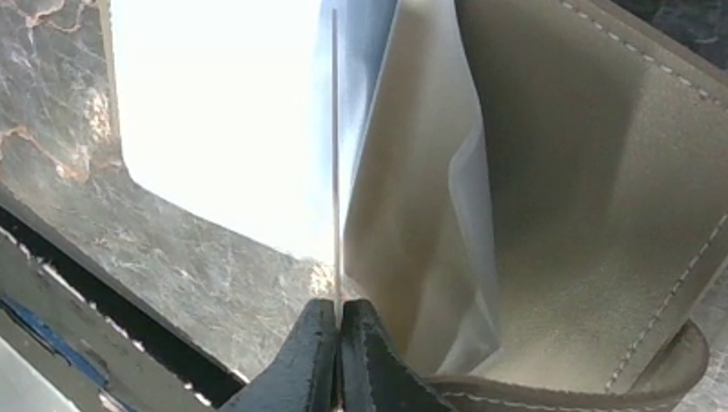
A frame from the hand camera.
- How far is the flat khaki-grey folding wallet at pixel (619, 169) from the thin card at pixel (336, 149)?
- They're about 6.2 centimeters apart.
- Report the depth value at pixel (373, 113).
- Its depth is about 16.2 centimeters.
- In this picture, how far from the camera is the flat khaki-grey folding wallet at pixel (619, 169)?
- About 13.5 centimeters.
- In terms of distance to the camera, which is greater: pixel (618, 75) or the thin card at pixel (336, 149)?
- The thin card at pixel (336, 149), by depth.
